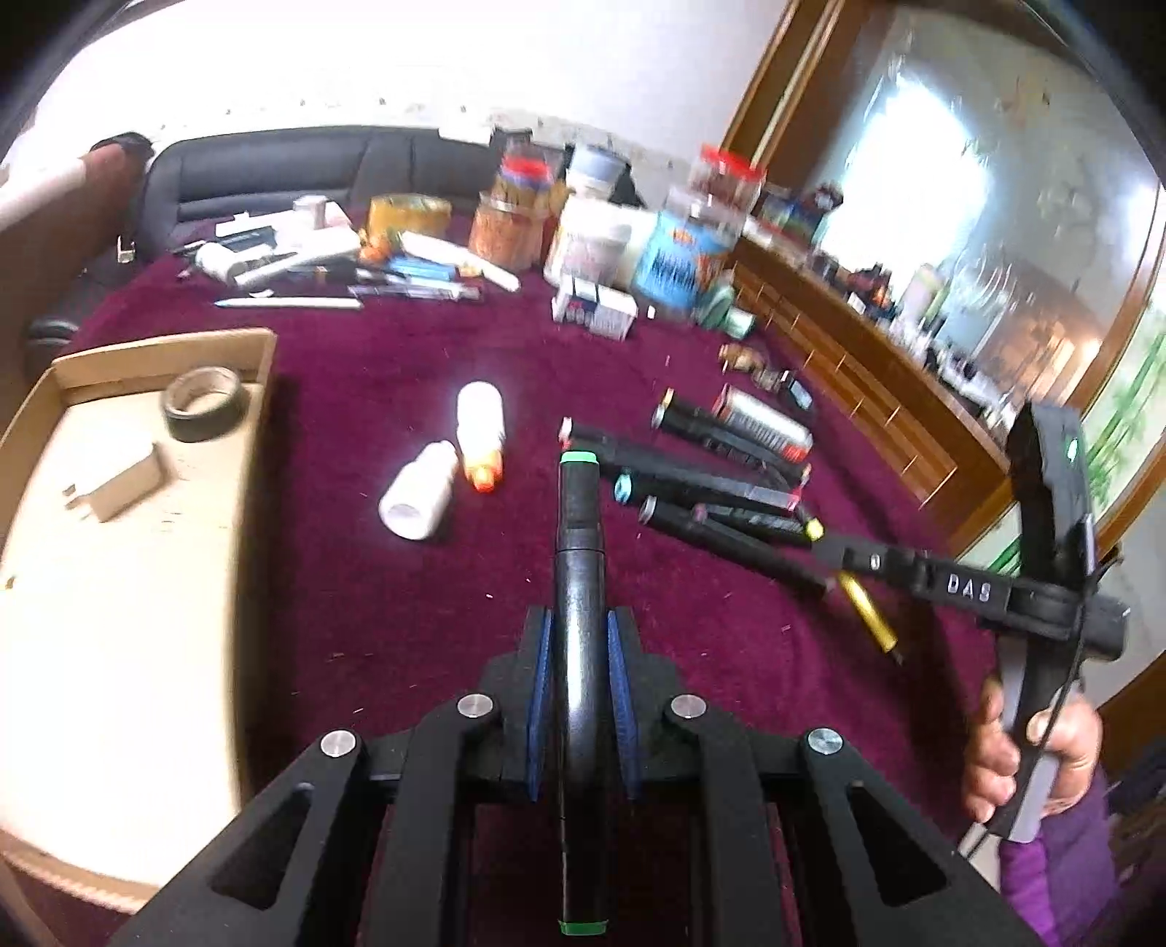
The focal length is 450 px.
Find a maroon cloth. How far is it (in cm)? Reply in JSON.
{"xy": [386, 626], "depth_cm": 17.4}
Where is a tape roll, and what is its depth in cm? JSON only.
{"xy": [196, 412], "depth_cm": 18.0}
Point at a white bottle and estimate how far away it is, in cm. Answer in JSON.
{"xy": [479, 402], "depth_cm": 25.6}
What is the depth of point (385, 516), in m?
0.194
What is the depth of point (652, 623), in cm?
22.0
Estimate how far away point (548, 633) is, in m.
0.109
